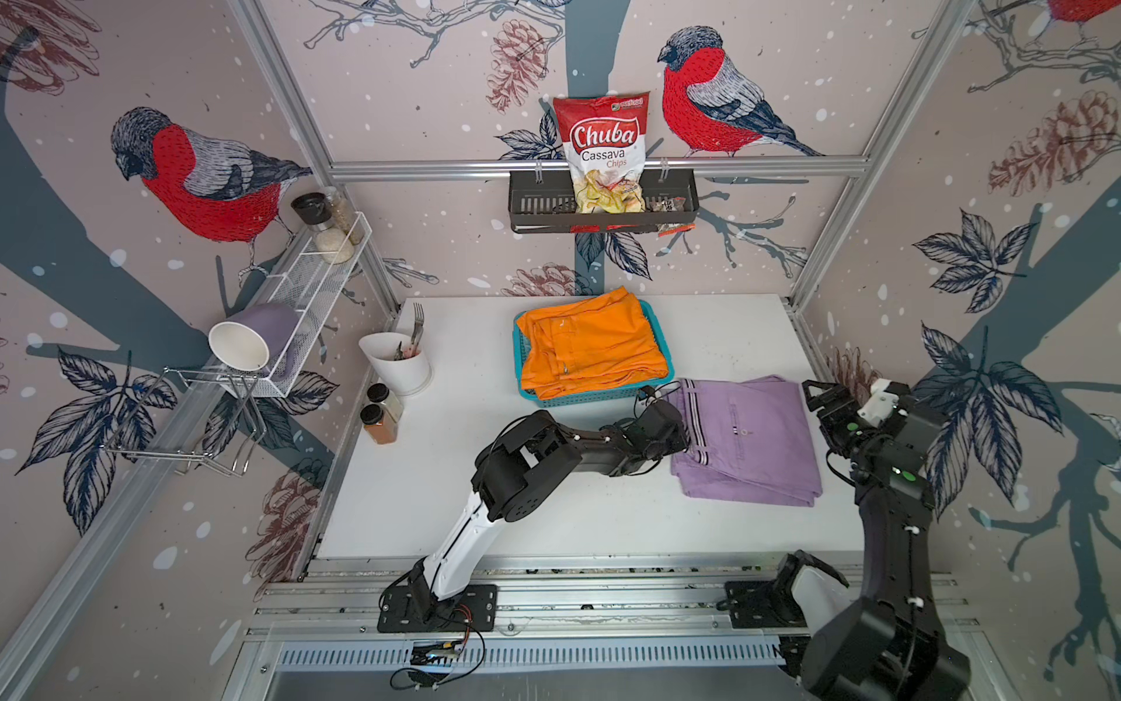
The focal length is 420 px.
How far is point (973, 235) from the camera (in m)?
0.717
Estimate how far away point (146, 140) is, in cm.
58.2
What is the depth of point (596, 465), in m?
0.668
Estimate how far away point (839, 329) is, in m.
1.105
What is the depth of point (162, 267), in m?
0.610
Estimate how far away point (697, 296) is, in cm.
126.1
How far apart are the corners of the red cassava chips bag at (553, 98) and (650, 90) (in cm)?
18.3
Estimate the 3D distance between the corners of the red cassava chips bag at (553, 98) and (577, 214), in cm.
21.9
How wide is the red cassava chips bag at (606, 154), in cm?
16.0
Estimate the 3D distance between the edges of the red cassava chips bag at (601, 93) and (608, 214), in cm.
22.1
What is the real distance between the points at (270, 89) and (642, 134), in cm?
70.9
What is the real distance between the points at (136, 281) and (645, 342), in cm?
86.6
